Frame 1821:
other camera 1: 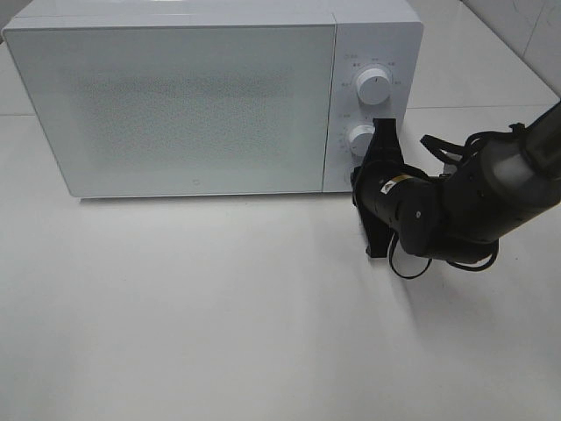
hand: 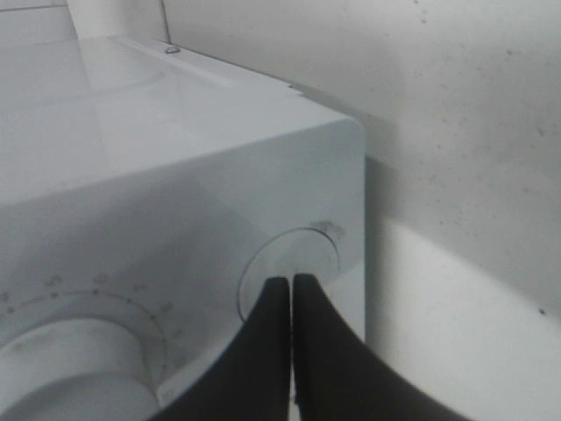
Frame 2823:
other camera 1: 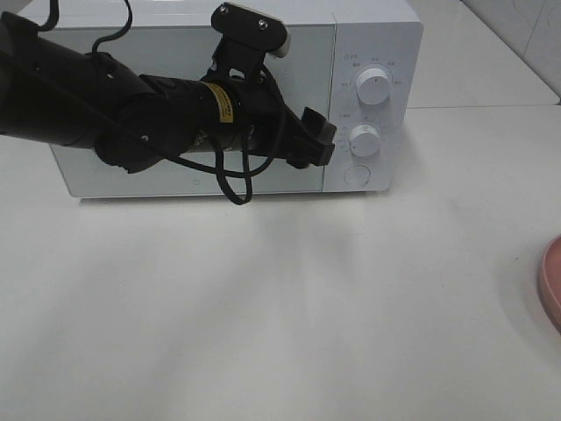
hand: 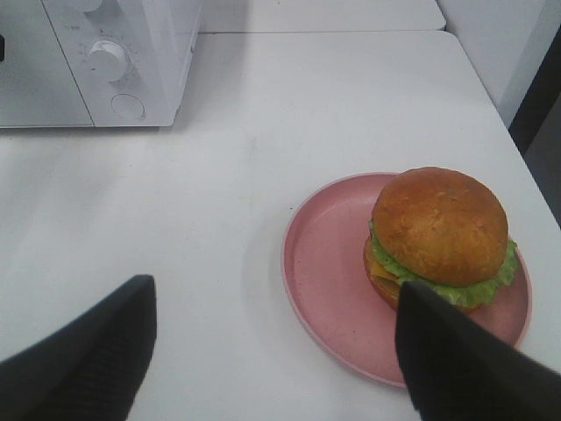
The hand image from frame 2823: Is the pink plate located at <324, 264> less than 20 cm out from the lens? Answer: no
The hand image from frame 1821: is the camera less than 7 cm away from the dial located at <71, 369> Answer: no
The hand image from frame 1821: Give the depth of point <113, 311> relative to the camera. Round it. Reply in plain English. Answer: Maybe 10 cm.
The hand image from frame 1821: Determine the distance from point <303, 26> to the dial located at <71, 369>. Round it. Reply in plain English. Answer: 15 cm or so.
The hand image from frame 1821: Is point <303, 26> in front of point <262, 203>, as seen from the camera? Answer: no
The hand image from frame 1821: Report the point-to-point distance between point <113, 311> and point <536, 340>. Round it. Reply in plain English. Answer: About 10 cm apart.
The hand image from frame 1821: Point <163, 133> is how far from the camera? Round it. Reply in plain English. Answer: Maybe 12 cm.
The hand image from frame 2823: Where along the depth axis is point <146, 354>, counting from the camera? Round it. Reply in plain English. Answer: That's 11 cm.
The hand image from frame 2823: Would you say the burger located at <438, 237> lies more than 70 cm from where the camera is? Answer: no
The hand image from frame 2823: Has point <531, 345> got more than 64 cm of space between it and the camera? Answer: no
